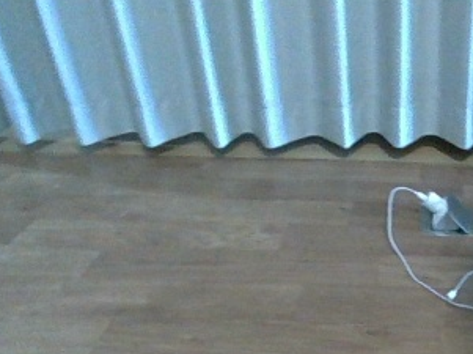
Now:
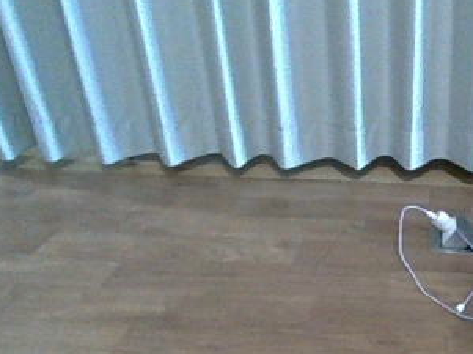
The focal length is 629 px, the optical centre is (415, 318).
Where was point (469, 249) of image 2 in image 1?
[460, 231]
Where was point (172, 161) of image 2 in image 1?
[152, 141]
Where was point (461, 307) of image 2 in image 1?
[452, 294]
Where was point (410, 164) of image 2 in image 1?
[400, 141]
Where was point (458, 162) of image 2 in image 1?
[448, 139]
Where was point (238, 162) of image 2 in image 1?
[221, 142]
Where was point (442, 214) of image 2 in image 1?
[432, 195]
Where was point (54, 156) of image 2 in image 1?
[29, 138]
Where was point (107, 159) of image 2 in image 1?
[85, 140]
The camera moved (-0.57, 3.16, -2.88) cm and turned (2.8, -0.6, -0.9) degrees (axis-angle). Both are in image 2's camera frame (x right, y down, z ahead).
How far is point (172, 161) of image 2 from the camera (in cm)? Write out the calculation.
Match in image 1: (152, 141)
Lens distortion: small
With the camera's turn undone = (152, 141) rotated by (-2.8, 0.6, 0.9) degrees = (165, 170)
Shift in y = 170 − 161 = 9 px, too small to triangulate
Depth by eye ≈ 160.6 cm
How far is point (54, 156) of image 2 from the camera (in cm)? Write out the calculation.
Match in image 1: (29, 138)
Lens distortion: too large to triangulate
Depth by eye ≈ 161.0 cm
